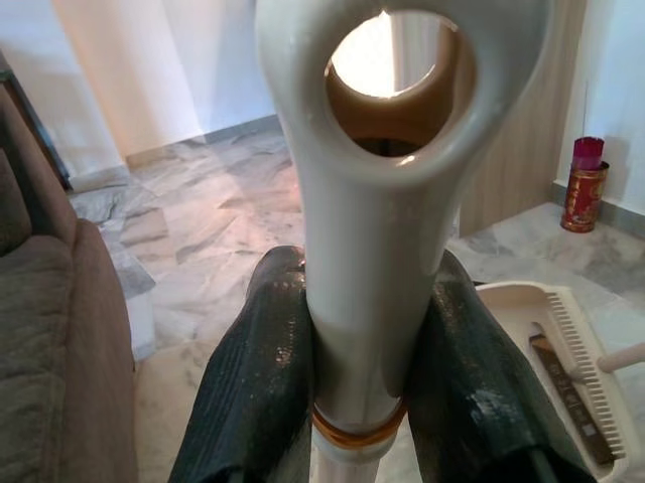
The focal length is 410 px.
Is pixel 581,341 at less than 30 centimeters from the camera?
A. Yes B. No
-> B
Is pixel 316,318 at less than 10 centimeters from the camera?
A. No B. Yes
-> B
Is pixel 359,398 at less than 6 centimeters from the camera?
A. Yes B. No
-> B
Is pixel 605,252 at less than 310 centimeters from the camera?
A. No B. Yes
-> B
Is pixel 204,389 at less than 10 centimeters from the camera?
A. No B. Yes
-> B
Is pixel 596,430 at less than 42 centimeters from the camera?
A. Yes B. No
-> B
